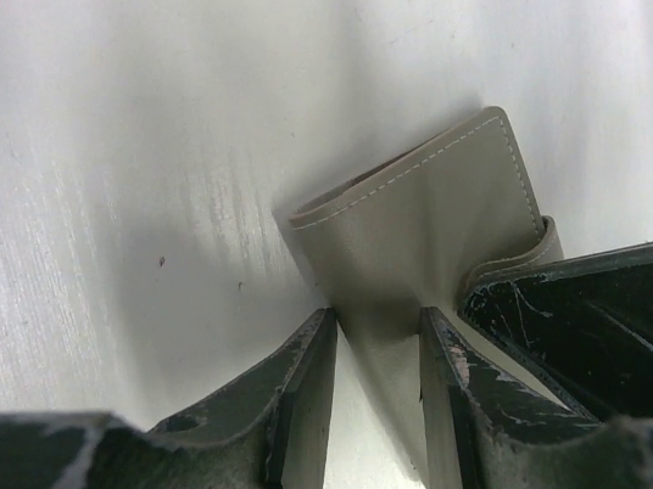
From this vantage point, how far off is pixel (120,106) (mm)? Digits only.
127
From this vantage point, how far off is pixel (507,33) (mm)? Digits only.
169
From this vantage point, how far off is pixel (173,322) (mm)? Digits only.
136
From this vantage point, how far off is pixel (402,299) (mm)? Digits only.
150
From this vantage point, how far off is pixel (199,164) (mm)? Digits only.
135
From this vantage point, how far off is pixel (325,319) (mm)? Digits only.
133
